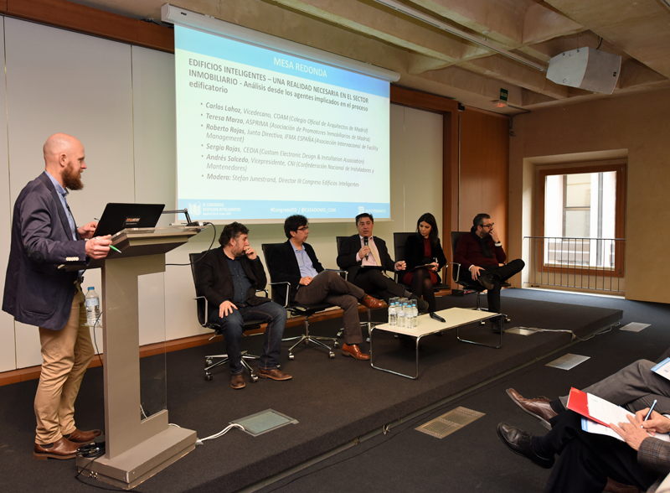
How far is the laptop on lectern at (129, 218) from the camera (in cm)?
203.7
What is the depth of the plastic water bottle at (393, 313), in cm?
341.8
